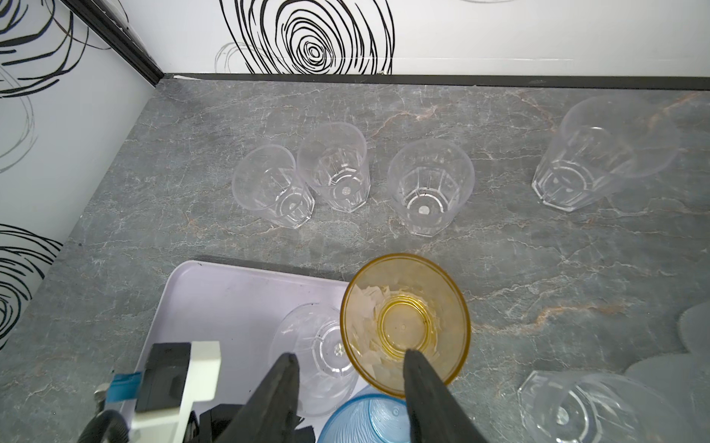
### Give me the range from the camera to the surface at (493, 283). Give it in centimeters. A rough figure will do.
About 29 cm from the camera.

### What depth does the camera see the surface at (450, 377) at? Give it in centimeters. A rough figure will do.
I'd estimate 15 cm.

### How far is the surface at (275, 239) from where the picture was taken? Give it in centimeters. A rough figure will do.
About 37 cm from the camera.

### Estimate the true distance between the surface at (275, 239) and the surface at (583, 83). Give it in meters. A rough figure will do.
Best guess: 0.48 m.

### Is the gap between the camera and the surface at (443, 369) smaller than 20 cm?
Yep.

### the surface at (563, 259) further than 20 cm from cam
Yep.

